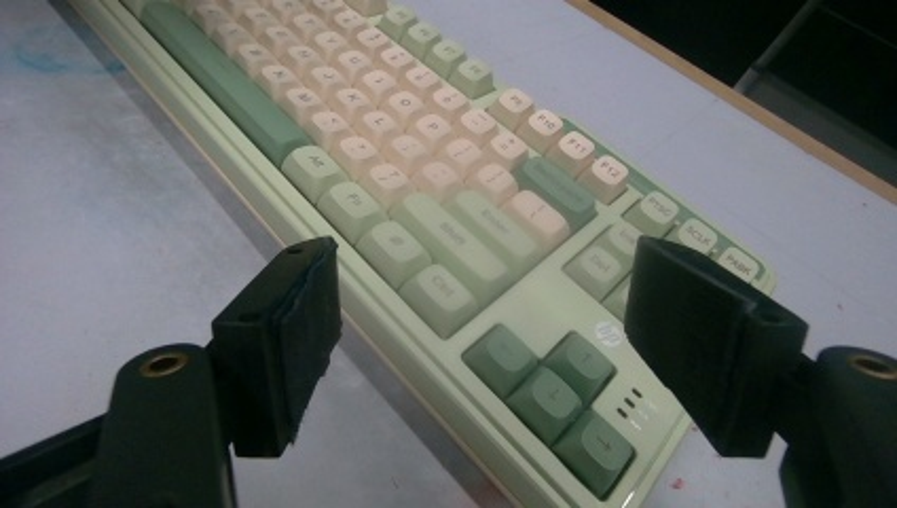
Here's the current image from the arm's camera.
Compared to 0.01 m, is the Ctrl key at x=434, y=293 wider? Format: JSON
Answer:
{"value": true}
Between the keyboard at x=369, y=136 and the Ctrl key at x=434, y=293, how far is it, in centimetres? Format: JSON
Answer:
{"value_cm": 8.2}
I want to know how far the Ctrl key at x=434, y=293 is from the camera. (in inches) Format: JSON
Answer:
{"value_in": 6.0}
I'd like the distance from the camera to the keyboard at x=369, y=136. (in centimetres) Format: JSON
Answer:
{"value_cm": 19.5}
